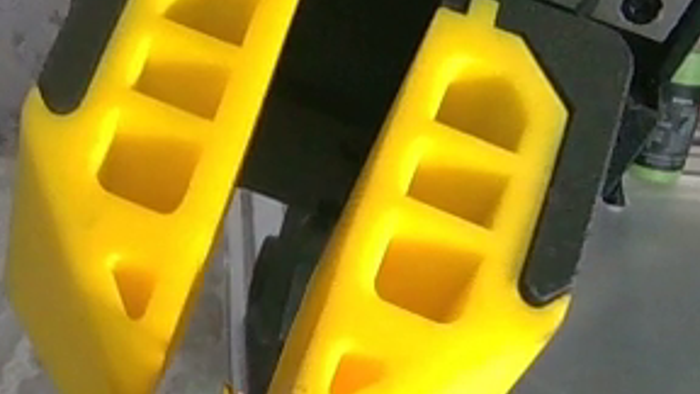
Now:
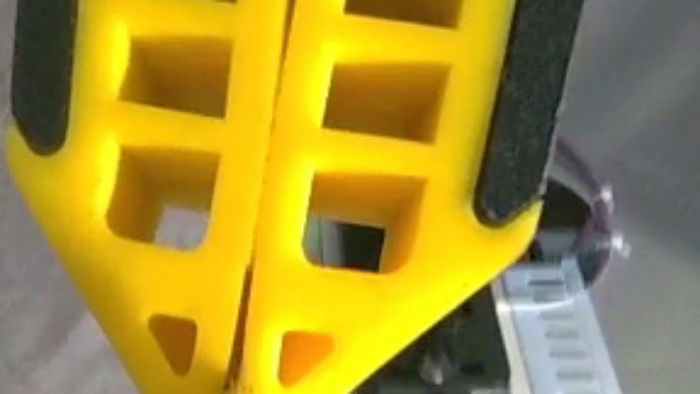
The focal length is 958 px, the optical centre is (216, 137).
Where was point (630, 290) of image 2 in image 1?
out of view
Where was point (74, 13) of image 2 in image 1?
moved
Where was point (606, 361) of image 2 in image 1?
out of view
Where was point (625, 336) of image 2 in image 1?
out of view
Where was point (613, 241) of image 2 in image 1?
out of view
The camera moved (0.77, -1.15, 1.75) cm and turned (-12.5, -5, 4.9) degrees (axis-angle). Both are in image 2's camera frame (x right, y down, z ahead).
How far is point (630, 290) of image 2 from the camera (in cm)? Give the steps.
Same point in image 1: out of view, so can't triangulate
Depth ≈ 47.0 cm
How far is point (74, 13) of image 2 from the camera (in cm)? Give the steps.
Same point in image 1: it moved, so can't triangulate
Depth ≈ 9.2 cm
